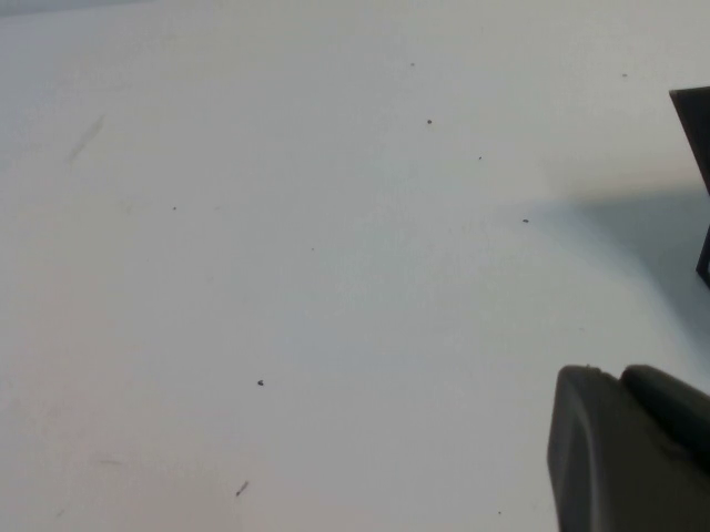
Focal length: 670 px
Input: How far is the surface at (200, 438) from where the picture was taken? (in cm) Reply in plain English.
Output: Relative to the camera, the surface at (200, 438) sits at a depth of 28.2 cm.
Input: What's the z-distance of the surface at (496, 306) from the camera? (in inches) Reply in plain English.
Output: The surface at (496, 306) is at a depth of 12.3 in.
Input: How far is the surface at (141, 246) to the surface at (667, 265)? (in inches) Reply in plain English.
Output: In the real scene, the surface at (141, 246) and the surface at (667, 265) are separated by 10.5 in, point to point.
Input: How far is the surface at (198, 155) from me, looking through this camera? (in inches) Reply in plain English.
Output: The surface at (198, 155) is at a depth of 16.3 in.
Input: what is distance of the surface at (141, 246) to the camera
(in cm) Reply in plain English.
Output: The surface at (141, 246) sits 36.4 cm from the camera.
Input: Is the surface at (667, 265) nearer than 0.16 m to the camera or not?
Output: no
